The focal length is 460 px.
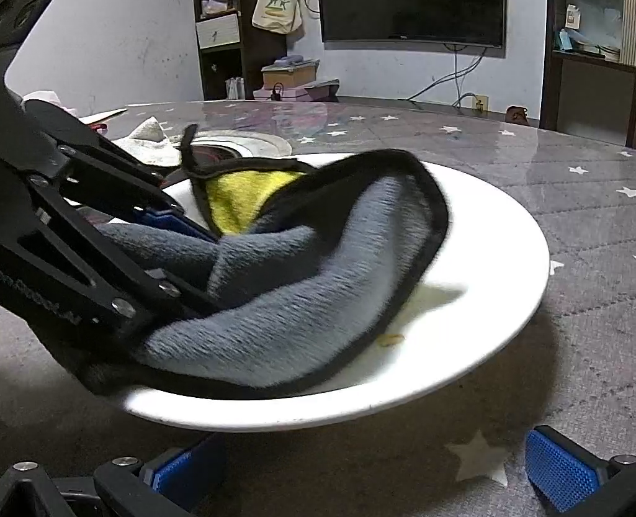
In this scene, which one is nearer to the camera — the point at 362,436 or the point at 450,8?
the point at 362,436

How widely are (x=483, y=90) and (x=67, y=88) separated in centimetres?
212.0

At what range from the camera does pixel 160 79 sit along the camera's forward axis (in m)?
2.505

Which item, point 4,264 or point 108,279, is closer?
point 4,264

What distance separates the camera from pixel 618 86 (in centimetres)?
166.4

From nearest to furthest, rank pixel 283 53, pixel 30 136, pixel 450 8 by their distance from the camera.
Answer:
pixel 30 136
pixel 450 8
pixel 283 53

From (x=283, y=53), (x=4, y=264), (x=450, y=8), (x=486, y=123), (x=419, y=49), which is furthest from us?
(x=283, y=53)

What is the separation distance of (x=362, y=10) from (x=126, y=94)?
1.366 meters

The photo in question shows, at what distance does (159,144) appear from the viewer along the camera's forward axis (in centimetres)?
57.0

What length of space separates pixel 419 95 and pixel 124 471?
260.1 centimetres

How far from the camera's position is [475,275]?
205 millimetres

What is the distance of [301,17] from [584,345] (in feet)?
9.300

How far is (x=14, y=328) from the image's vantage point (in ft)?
0.796

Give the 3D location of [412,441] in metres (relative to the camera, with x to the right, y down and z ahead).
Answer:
(0.032, 0.064, 0.151)

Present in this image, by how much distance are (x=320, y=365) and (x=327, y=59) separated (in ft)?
9.120

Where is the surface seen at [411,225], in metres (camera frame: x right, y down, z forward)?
(0.036, -0.013, 0.177)

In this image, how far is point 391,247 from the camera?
0.167 metres

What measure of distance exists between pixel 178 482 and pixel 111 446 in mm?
84

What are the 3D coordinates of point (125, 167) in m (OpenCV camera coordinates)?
(-0.091, -0.044, 0.202)

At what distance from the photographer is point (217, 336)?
0.134 meters

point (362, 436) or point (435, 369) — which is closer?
point (435, 369)

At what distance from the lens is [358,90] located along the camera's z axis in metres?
2.626

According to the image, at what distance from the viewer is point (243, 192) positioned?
0.233 meters
